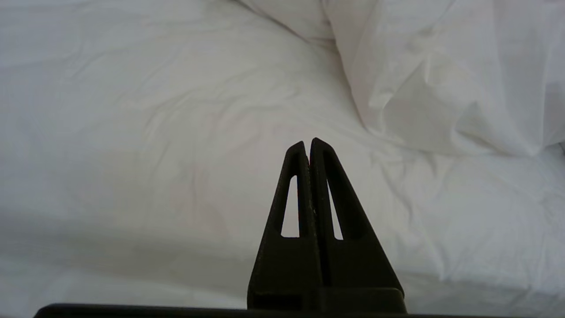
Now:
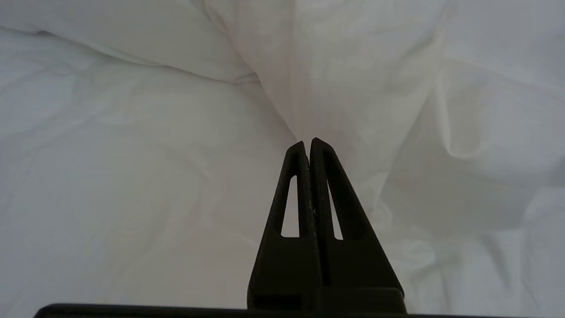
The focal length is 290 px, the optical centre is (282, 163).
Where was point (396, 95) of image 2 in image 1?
[414, 53]
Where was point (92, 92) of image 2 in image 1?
[225, 14]
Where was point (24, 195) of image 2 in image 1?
[187, 52]
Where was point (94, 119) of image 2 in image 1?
[226, 29]
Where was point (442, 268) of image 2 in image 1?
[407, 166]
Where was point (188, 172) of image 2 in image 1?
[279, 75]
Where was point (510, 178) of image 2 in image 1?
[454, 116]
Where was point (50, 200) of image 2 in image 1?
[201, 59]
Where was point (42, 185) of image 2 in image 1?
[197, 50]
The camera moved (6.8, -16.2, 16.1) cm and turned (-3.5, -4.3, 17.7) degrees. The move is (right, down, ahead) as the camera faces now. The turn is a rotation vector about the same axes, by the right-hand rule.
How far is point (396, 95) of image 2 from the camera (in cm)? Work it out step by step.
Match in image 1: (414, 53)
Lens distortion: small
With the camera's turn undone = (414, 53) rotated by (3.5, 4.3, -17.7) degrees = (400, -13)
Shift in y = -13 - 95 = -108 px
Pixels from centre = -13 - 163 = -176 px
Depth = (focal length × move down - pixels from centre × move ahead) / shift = (290 × (-16.2) - (-176) × 16.1) / (-108) = (-4698 - (-2833.6)) / (-108) = -1864.4 / (-108) = 17.3 cm
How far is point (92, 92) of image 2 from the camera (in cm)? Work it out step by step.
Match in image 1: (225, 14)
Lens distortion: small
With the camera's turn undone = (225, 14) rotated by (3.5, 4.3, -17.7) degrees = (200, 16)
Shift in x = 200 - 92 = 108 px
Pixels from centre = 200 - 282 = -82 px
Depth = (focal length × move right - pixels from centre × move ahead) / shift = (290 × 6.8 - (-82) × 16.1) / 108 = (1972 - (-1320.2)) / 108 = 3292.2 / 108 = 30.5 cm
